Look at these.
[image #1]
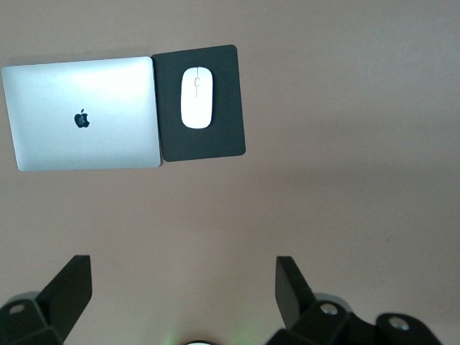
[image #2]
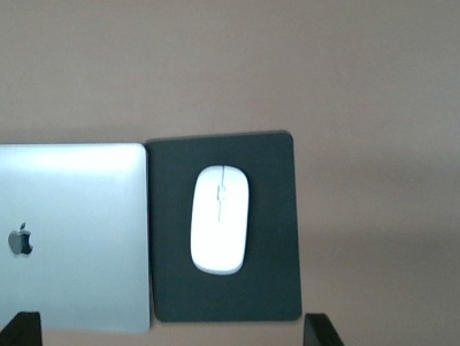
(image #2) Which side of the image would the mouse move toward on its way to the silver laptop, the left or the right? left
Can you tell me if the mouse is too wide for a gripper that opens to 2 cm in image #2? Yes.
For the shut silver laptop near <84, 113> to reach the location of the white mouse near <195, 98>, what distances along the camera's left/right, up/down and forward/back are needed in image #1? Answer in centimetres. 21.9 right; 2.6 up; 3.0 back
